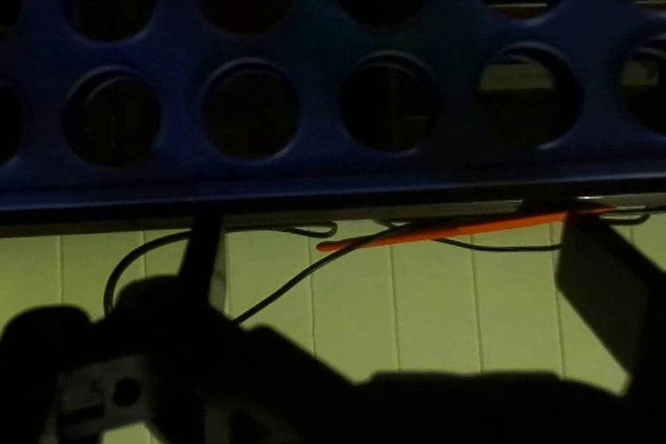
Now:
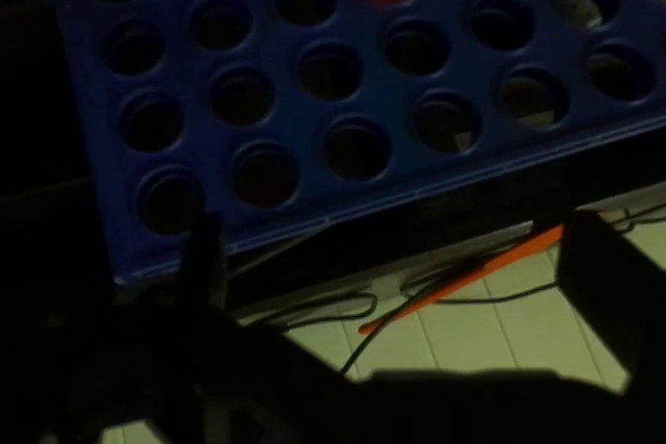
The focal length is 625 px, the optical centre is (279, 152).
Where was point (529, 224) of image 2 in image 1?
[517, 203]
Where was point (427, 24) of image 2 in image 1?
out of view
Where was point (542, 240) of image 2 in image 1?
[527, 221]
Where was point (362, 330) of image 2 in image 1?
[322, 248]
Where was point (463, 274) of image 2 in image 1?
[434, 228]
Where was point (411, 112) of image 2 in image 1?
[344, 76]
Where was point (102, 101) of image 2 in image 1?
out of view
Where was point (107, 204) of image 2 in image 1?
out of view
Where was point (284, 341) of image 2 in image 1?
on the gripper
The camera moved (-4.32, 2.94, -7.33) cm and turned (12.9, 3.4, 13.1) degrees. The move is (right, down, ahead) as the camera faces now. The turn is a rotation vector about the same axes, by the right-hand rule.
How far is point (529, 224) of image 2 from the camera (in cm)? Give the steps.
Match in image 1: (517, 203)
Lens distortion: small
Without the rotation = (517, 203) rotated by (-12.9, -3.4, -13.1) degrees = (505, 293)
Parallax in y = 293 - 224 = 69 px
Pixels from centre = 293 - 152 = 141 px
Depth = (focal length * move down - pixels from centre * move ahead) / parallax = (625 * 2.94 - 141 * (-7.33)) / 69 = (1837.5 - (-1033.53)) / 69 = 2871.03 / 69 = 41.6 cm
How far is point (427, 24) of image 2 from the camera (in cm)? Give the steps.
Match in image 1: out of view, so can't triangulate
Depth by eye: about 24.6 cm
